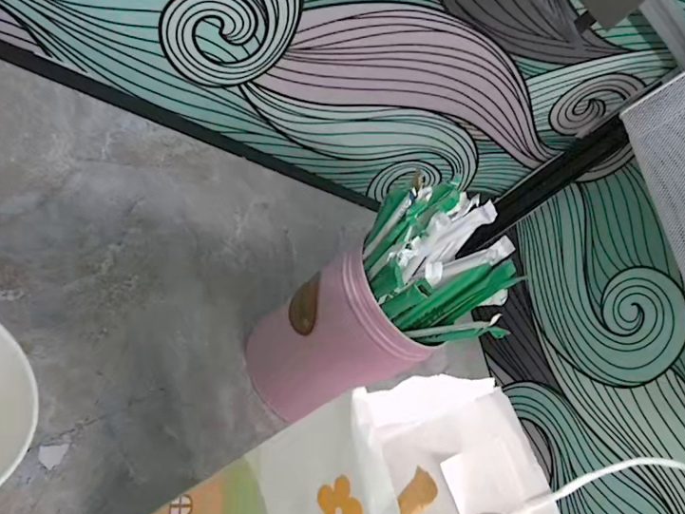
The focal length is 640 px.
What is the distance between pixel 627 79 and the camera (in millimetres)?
798

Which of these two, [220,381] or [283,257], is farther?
[283,257]

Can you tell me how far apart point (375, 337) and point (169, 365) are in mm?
168

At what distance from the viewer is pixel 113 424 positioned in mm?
465

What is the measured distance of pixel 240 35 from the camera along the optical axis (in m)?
0.656

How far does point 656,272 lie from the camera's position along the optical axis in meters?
0.779

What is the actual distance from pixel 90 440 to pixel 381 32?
457mm

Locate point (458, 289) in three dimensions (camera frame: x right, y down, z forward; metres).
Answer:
(0.098, 0.028, 0.523)

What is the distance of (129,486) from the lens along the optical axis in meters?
0.447

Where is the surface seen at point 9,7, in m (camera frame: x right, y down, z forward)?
(-0.267, -0.184, 0.588)

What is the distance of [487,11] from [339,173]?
0.260m

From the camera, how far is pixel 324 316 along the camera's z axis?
0.509 metres

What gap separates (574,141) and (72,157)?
630 mm

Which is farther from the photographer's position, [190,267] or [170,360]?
[190,267]

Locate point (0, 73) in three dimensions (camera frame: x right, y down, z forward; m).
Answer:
(-0.265, -0.129, 0.562)

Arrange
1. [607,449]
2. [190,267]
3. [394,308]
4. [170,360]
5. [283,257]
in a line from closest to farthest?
[394,308] → [170,360] → [190,267] → [283,257] → [607,449]

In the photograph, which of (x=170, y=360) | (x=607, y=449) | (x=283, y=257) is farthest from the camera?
(x=607, y=449)

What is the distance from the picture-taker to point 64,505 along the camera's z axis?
1.361 feet

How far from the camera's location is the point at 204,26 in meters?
0.642

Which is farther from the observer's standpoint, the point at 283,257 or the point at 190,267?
the point at 283,257

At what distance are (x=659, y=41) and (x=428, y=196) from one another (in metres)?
0.458

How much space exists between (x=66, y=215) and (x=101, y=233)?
0.090 ft

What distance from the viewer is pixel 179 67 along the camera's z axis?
66.9cm
